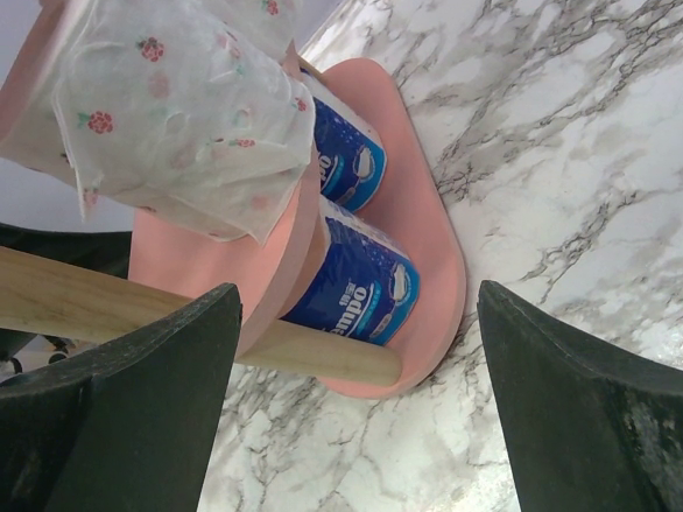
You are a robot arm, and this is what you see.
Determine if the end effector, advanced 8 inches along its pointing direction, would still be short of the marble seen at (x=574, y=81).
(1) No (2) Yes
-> 2
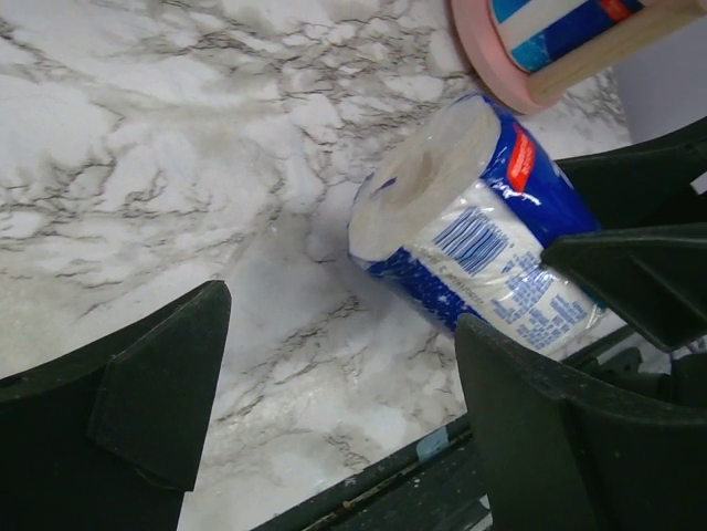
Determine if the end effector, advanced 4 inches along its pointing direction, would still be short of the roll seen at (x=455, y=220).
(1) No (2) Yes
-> 1
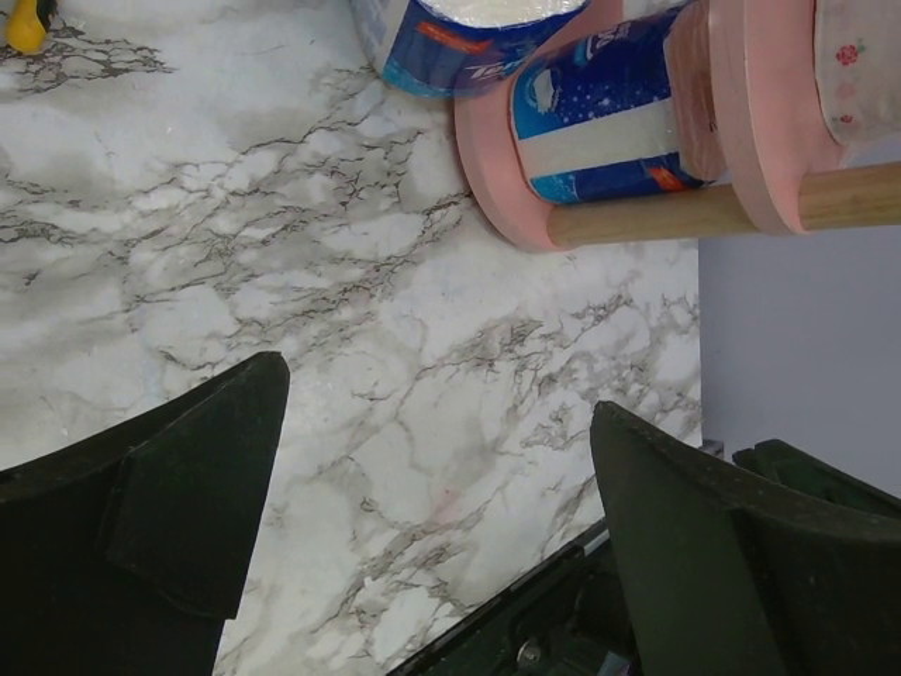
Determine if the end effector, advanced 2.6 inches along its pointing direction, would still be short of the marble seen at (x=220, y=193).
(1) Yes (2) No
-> 1
